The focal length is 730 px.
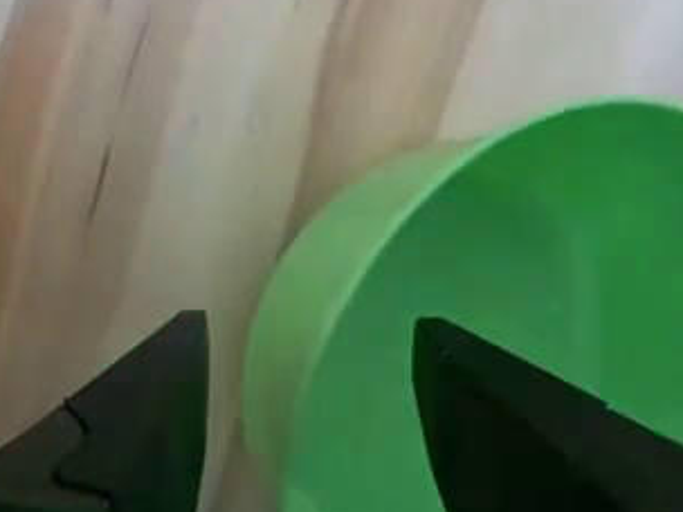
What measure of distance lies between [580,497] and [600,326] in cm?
12.5

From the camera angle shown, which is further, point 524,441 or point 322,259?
point 322,259

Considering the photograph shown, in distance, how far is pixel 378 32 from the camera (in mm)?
153

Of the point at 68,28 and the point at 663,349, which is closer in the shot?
the point at 68,28

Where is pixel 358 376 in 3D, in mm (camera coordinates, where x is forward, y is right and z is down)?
(163, 3, 26)

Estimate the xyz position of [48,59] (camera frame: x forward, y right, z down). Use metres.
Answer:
(0.119, -0.051, -0.034)

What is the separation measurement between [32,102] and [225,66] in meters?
0.037

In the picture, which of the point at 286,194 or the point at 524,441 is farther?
the point at 286,194

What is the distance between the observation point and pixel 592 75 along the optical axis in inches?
7.39

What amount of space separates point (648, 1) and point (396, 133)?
0.269 ft

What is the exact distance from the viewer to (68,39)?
0.393ft

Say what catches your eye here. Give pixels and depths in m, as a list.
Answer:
- bright green bowl (578, 324): 0.186 m

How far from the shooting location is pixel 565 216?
175 mm

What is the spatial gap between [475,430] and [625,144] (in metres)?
0.090

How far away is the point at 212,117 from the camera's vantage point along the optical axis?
138mm

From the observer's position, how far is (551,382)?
0.283 feet

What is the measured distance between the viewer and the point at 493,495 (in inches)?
3.33

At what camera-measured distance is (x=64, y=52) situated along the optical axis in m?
0.120
